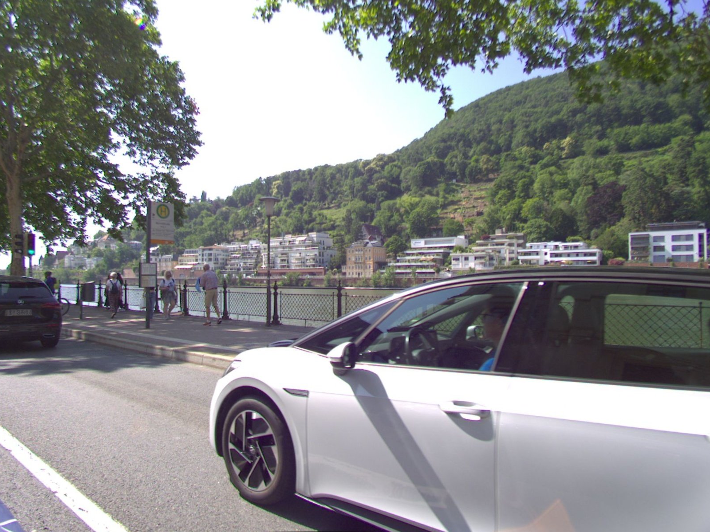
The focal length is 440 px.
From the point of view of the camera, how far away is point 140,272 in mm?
11565

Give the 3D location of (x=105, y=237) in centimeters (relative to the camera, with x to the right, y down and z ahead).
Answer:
(-1321, -148, 2272)

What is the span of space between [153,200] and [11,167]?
6355 millimetres

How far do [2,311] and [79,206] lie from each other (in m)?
19.2

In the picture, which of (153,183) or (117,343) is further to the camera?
(153,183)

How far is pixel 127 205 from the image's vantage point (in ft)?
73.6

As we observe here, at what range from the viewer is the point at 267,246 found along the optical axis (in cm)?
1263

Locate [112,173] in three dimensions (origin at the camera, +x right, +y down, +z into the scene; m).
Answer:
(-13.60, -5.08, 24.06)

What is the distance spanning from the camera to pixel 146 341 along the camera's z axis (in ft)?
32.8

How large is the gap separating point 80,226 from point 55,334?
1822 centimetres

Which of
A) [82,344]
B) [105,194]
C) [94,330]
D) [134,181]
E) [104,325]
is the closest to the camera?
[82,344]

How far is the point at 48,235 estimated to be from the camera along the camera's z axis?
2622cm

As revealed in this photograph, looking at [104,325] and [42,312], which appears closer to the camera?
[42,312]

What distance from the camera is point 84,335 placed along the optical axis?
1104 cm

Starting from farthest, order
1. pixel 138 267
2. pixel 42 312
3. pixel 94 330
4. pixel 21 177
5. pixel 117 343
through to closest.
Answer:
pixel 21 177 → pixel 94 330 → pixel 138 267 → pixel 117 343 → pixel 42 312

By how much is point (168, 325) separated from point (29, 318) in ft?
21.6

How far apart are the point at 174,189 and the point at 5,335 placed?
16.5 m

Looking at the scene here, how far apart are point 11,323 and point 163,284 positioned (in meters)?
6.87

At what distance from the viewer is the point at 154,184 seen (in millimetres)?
22472

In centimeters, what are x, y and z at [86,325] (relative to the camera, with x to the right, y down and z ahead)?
(-890, 191, 1414)

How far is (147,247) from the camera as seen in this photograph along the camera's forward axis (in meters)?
11.7

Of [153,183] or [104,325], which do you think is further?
[153,183]

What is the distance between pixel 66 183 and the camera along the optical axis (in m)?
22.1
